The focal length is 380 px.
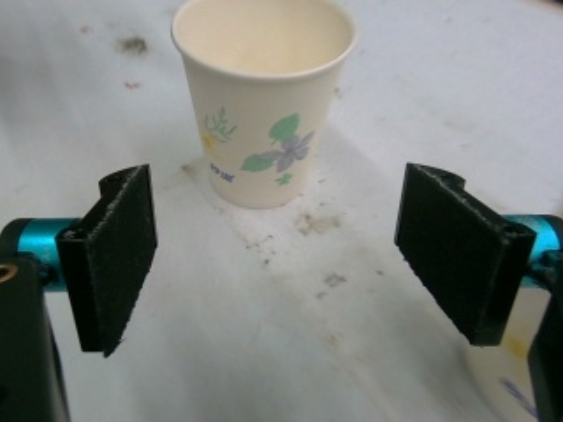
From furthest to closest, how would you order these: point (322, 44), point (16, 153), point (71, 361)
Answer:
1. point (16, 153)
2. point (322, 44)
3. point (71, 361)

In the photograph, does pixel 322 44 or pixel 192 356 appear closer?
pixel 192 356

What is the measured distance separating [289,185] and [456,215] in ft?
0.36

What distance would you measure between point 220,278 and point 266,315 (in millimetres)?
26

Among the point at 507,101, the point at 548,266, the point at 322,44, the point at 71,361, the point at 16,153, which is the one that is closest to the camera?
the point at 548,266

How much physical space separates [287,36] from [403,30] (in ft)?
0.63

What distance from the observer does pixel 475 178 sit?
0.21 m

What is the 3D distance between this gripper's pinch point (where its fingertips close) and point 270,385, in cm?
6.3

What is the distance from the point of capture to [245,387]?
13.7cm

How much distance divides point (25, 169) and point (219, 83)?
13.6 centimetres

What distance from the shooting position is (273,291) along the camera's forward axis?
0.16 meters

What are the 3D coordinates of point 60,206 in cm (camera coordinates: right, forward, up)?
(-11.1, 18.2, 0.2)

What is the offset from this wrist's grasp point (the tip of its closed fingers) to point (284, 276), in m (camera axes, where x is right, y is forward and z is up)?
(0.003, 0.055, -0.022)

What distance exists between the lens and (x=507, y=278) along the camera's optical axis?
0.07m

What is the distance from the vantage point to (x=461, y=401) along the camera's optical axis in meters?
0.14

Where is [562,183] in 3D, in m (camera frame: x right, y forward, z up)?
(0.149, 0.218, 0.015)

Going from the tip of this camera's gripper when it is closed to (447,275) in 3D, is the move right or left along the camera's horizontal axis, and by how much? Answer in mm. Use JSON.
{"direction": "right", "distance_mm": 36}

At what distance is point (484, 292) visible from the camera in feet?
0.24

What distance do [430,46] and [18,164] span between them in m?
0.30

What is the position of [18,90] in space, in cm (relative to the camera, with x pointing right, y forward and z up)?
(-17.8, 24.2, 8.2)

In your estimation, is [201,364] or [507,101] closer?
[201,364]

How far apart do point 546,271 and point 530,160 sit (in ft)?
0.61

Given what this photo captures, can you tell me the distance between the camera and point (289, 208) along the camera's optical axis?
193 mm

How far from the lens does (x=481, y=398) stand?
143 mm

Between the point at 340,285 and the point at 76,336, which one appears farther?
the point at 340,285

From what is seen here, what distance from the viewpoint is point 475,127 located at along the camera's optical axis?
245 mm

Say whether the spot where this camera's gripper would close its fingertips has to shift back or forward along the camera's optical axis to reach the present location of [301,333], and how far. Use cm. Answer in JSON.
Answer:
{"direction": "forward", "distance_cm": 4.0}
